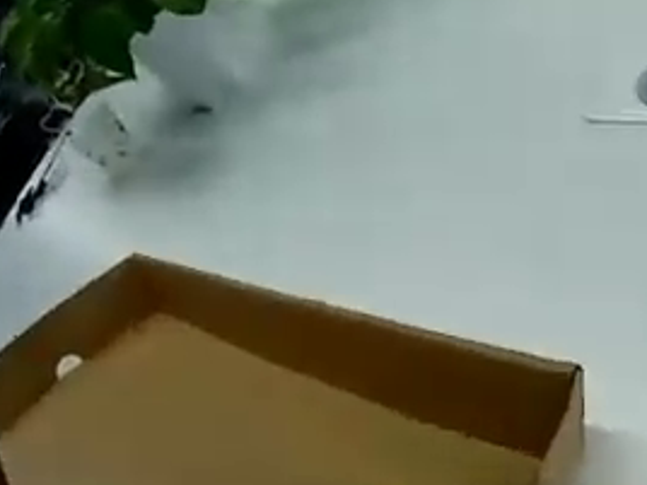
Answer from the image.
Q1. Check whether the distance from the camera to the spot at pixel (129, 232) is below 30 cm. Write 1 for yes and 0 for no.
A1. 0

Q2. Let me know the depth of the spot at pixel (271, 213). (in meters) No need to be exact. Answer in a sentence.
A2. The z-distance from the camera to the spot at pixel (271, 213) is 0.35 m.

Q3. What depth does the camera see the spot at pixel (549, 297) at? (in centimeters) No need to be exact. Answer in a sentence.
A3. Seen from the camera, the spot at pixel (549, 297) lies at a depth of 19 cm.

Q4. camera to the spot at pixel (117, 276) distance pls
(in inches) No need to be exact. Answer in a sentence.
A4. The distance between the lens and the spot at pixel (117, 276) is 13 in.

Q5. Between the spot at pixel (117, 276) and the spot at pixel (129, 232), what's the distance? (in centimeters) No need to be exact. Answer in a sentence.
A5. The straight-line distance between the spot at pixel (117, 276) and the spot at pixel (129, 232) is 20 cm.

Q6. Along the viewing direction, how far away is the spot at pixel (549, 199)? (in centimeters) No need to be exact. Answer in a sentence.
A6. The z-distance from the camera to the spot at pixel (549, 199) is 22 cm.

